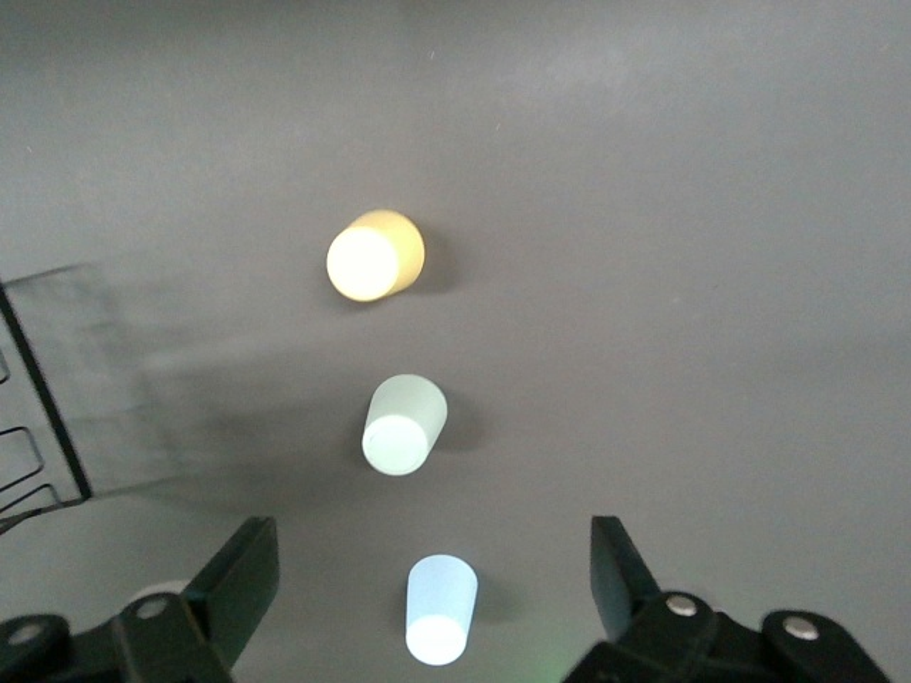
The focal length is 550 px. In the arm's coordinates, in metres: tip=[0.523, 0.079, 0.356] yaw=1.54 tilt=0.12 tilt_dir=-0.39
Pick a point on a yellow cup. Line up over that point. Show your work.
Yellow cup: pixel (375, 259)
Where the gripper would land: (460, 318)
Offset right in the image ≈ -0.063 m
Offset up in the image ≈ 0.062 m
Image right, in the arm's axes = (cos(yaw), sin(yaw)) = (cos(1.54), sin(1.54)) = (0.031, 1.000)
Image up, in the arm's axes = (-sin(yaw), cos(yaw)) = (-1.000, 0.031)
Move = offset right × image right + offset up × image up = -0.063 × (0.031, 1.000) + 0.062 × (-1.000, 0.031) = (-0.064, -0.061) m
New position = tip + move = (0.523, 0.079) + (-0.064, -0.061) = (0.459, 0.018) m
Length of the move = √((-0.064)² + (-0.061)²) = 0.088 m
Lined up before the move (within 0.02 m)? 0.088 ≥ 0.02, so no
